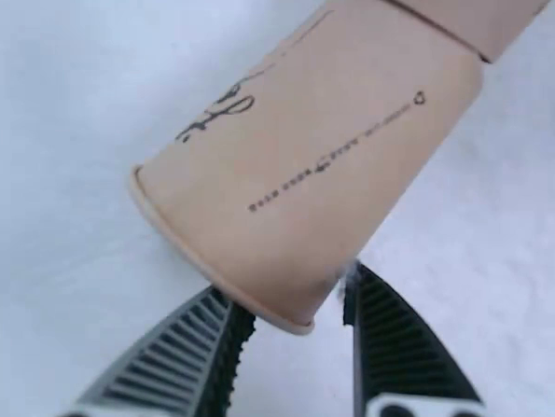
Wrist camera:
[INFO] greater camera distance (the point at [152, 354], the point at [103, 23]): the point at [103, 23]
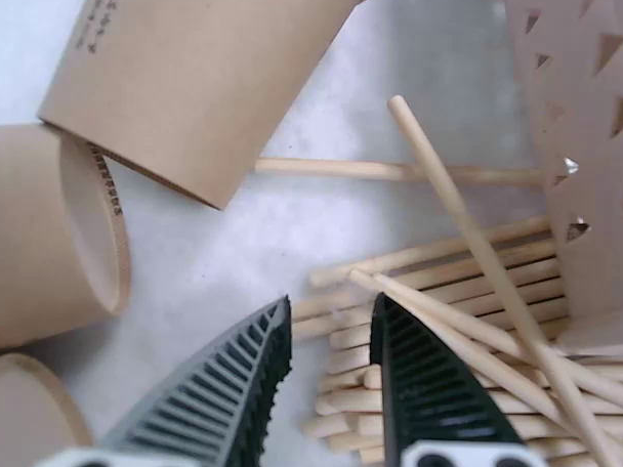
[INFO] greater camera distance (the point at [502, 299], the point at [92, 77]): the point at [502, 299]
